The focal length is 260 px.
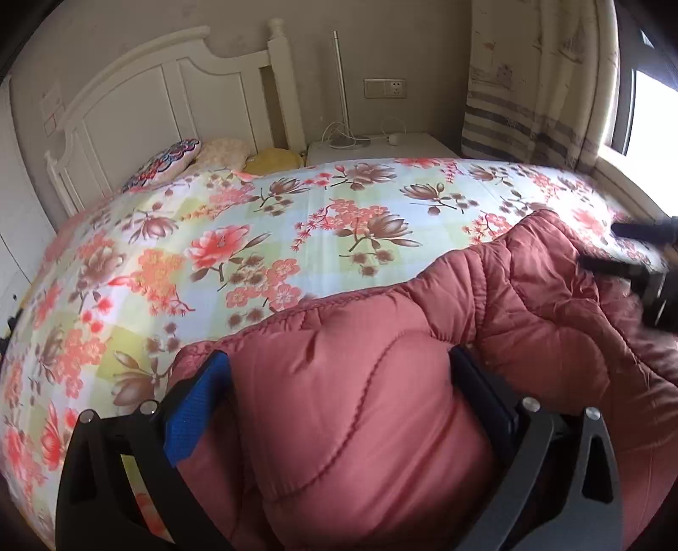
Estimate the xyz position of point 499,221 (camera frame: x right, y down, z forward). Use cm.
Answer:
(19.7, -7.0, 27.0)

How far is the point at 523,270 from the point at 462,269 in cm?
4.0

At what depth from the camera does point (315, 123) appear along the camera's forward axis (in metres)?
0.945

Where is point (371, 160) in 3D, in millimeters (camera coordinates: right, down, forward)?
(57, -201, 408)

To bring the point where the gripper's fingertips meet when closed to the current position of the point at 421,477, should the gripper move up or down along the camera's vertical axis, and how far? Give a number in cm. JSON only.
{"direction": "down", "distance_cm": 2.9}

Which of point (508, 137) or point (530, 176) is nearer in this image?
point (530, 176)

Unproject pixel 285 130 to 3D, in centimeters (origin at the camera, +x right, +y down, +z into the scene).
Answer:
(-20.8, -59.8, 91.5)

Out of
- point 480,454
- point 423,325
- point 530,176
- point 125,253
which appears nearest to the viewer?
point 480,454

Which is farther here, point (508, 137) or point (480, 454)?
point (508, 137)

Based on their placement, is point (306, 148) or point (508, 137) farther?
point (306, 148)

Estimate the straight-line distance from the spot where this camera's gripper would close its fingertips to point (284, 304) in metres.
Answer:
0.098

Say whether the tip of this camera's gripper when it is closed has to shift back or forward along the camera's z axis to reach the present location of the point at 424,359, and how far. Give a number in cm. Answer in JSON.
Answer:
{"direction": "back", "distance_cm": 3.6}

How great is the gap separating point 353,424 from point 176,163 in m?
0.917

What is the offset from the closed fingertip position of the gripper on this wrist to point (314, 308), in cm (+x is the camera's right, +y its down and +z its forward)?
(-1.1, -2.1, -0.4)

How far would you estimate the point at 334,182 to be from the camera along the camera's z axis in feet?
1.183

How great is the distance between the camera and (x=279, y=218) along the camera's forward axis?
0.311 m

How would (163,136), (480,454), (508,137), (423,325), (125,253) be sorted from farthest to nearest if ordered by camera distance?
(163,136), (508,137), (125,253), (423,325), (480,454)

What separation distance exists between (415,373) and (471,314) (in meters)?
0.058

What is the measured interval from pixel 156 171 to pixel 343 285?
81.2cm

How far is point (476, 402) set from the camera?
0.079 m

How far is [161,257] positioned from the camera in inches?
10.27

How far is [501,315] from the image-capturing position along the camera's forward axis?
0.118 meters

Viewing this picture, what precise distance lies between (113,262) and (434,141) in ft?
3.522

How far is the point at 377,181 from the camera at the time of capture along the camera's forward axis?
0.352 meters

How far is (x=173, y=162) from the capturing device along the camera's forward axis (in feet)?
2.218

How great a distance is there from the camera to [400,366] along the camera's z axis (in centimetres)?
9.0

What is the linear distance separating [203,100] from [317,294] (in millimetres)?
1060
